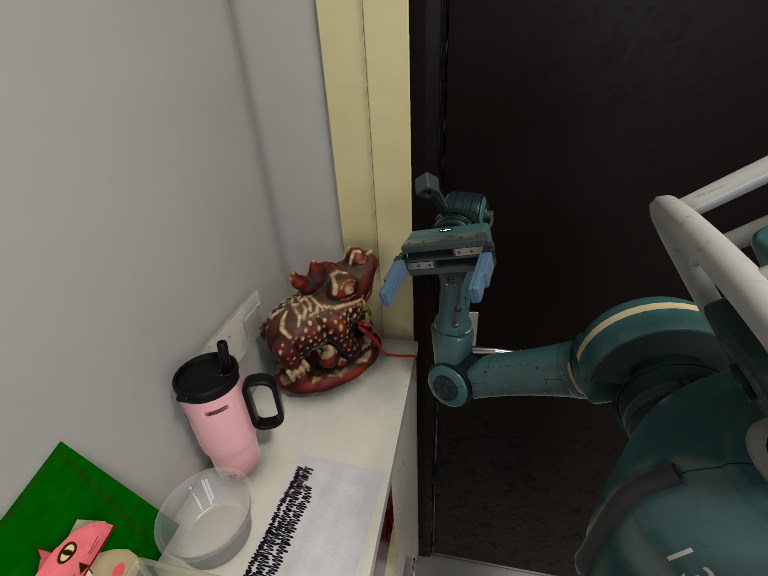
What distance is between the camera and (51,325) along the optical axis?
0.41 metres

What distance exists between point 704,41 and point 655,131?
0.406 ft

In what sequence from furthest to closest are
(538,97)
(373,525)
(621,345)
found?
(538,97)
(373,525)
(621,345)

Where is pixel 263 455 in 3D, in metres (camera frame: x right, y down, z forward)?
(-0.207, 0.288, 0.696)

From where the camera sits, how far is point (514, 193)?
73.5cm

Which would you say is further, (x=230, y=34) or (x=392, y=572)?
(x=392, y=572)

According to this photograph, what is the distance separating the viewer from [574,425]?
3.292ft

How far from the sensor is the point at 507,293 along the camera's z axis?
84.6cm

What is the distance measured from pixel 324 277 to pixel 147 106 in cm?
37.5

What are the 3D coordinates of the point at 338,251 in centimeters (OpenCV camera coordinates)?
(-9.8, -7.9, 87.3)

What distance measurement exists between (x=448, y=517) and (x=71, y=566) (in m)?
1.15

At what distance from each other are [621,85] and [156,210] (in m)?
0.70

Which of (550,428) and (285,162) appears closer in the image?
(285,162)

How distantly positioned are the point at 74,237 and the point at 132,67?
0.22m

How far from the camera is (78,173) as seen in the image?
430 mm

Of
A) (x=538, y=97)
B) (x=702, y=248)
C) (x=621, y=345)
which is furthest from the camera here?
(x=538, y=97)

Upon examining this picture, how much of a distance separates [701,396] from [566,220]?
441 millimetres

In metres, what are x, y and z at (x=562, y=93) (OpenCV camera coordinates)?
(0.281, -0.307, 0.639)

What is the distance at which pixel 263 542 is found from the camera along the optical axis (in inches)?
22.60

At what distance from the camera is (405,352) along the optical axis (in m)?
0.90

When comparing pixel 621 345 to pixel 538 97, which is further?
pixel 538 97

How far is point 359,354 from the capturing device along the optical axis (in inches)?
33.37

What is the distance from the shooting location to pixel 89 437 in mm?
463
